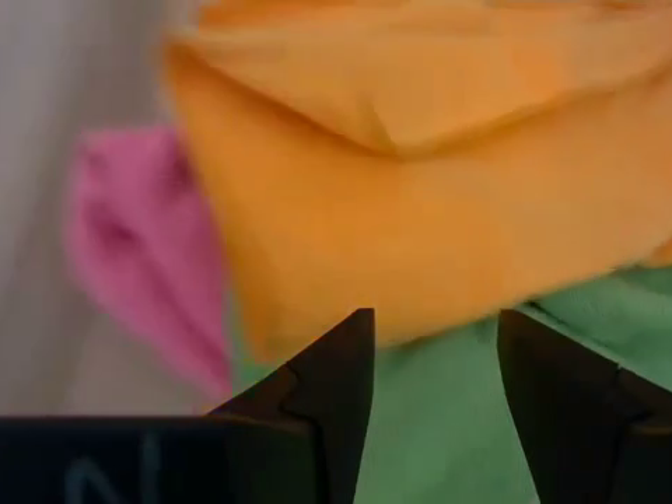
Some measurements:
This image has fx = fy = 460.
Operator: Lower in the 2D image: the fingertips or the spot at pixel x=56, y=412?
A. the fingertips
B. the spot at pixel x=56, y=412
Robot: B
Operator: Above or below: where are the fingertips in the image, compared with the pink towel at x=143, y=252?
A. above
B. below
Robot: B
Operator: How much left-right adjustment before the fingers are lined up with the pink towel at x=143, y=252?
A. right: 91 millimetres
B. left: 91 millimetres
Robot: B
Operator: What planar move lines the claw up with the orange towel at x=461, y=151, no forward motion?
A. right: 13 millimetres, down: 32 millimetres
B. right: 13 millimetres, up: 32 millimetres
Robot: B
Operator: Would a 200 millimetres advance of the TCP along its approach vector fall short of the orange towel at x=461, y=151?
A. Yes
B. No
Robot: B
